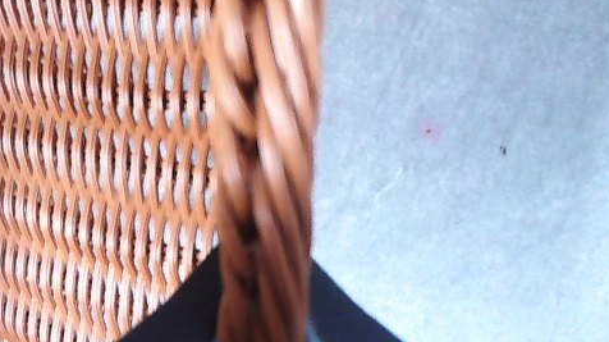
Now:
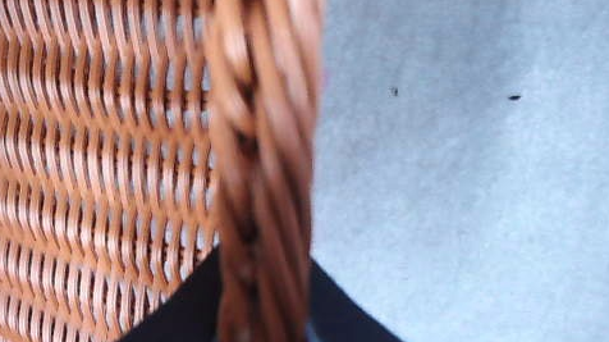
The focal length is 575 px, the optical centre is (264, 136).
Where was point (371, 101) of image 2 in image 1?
[479, 157]
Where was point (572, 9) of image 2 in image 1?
out of view
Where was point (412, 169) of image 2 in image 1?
[515, 226]
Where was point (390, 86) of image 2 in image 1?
[500, 145]
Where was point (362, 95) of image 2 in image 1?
[471, 151]
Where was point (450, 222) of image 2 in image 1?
[550, 283]
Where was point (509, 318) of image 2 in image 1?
out of view
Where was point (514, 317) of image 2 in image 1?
out of view
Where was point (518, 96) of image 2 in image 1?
out of view
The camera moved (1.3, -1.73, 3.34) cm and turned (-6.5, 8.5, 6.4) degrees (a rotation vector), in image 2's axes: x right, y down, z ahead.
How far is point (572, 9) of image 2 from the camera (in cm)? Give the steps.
In image 1: out of view, so can't triangulate
Depth ≈ 26.2 cm
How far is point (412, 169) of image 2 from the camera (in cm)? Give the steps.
In image 1: (515, 226)
Lens distortion: small
Corrected for the turn = (515, 226) rotated by (6.5, -8.5, -6.4) degrees = (422, 135)
Shift in y = 135 - 169 = -34 px
Pixels from centre = 135 - 136 = -1 px
Depth = (focal length * move down - pixels from centre * move ahead) / shift = (575 * (-1.73) - (-1) * 3.34) / (-34) = (-994.75 - (-3.34)) / (-34) = -991.41 / (-34) = 29.2 cm
